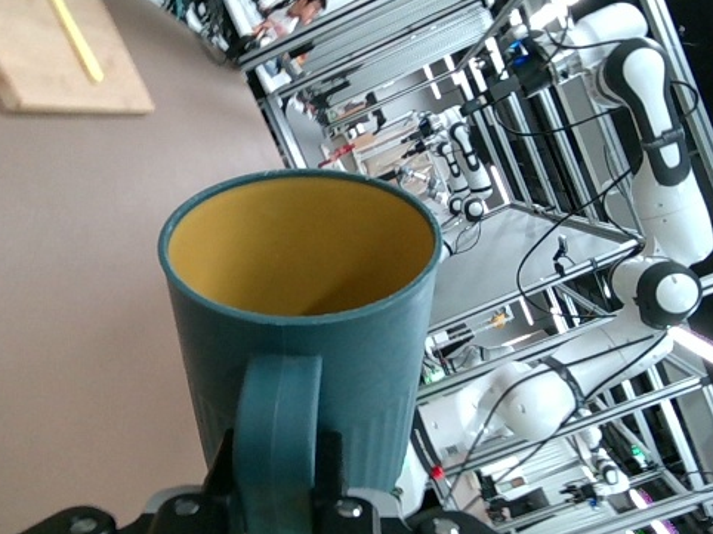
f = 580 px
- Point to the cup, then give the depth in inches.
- (305, 286), 8.4 inches
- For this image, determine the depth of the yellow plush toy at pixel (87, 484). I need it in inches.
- I don't see any yellow plush toy in this image.
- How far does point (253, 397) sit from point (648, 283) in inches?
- Roughly 42.8 inches.
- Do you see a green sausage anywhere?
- no
